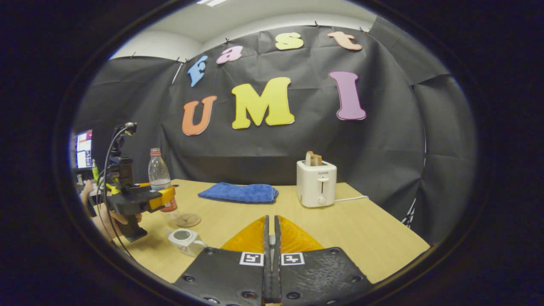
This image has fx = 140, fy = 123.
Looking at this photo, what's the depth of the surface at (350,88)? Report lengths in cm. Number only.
53.6

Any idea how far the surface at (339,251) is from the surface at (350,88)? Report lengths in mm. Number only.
793

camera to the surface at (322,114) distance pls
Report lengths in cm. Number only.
61.4

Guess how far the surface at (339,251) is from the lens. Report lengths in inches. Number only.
2.6

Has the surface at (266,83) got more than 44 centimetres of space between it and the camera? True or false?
true

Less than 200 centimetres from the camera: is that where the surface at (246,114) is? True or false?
true

